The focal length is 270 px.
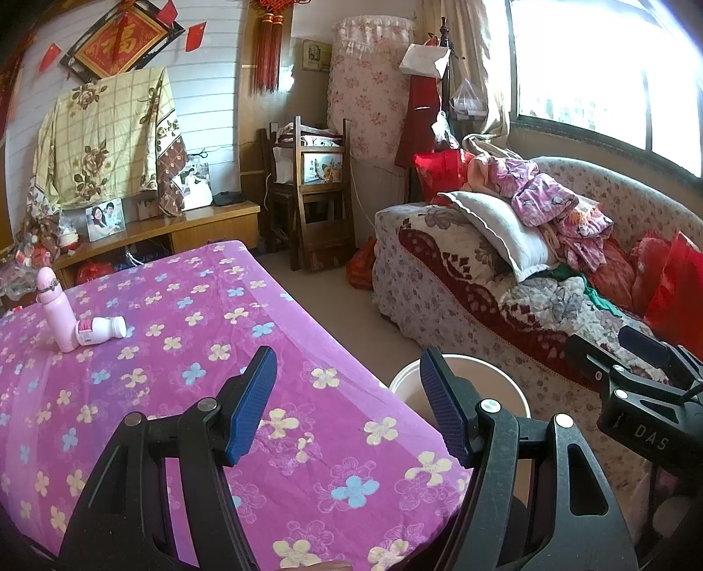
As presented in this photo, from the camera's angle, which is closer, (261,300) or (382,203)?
(261,300)

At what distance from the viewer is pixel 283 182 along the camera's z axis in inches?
60.87

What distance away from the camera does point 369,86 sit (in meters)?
1.405

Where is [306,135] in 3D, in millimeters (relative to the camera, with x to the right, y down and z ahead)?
(-247, -840, 1346)

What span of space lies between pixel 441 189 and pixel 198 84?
1.586m

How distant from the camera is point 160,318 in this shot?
0.431 meters

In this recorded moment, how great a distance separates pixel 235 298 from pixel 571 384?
0.826 meters

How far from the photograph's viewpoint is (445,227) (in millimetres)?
819

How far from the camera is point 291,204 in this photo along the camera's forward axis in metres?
1.461

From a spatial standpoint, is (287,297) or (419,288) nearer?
(287,297)

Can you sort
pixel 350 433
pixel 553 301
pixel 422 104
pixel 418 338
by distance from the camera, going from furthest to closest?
pixel 422 104
pixel 418 338
pixel 553 301
pixel 350 433

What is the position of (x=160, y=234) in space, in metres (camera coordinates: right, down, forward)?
(-1.055, -0.282, 1.216)

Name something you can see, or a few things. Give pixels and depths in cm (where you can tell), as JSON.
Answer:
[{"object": "pink upright bottle", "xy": [54, 307]}, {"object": "purple flowered tablecloth", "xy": [197, 374], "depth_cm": 32.6}, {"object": "small white bottle", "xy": [101, 330]}, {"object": "pink bin", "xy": [491, 371], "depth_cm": 46.8}]

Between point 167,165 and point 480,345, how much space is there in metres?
1.646

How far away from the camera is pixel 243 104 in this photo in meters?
1.386

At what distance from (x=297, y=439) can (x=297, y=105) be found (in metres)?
2.017

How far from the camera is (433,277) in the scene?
0.856m

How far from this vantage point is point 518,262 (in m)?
0.655
